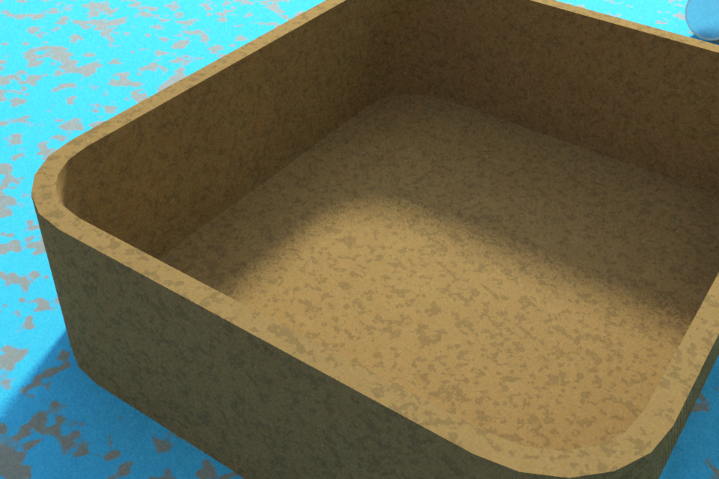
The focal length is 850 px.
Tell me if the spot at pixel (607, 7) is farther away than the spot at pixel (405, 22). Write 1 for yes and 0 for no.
1
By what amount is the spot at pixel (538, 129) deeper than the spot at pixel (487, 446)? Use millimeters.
about 232 mm
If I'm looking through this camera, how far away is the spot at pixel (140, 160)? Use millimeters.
about 314 mm
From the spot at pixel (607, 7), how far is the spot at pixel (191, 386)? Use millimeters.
about 419 mm
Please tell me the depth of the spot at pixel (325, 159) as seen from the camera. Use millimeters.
about 405 mm
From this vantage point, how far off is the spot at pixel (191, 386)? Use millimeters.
about 257 mm
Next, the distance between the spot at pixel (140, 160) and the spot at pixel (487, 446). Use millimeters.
about 178 mm
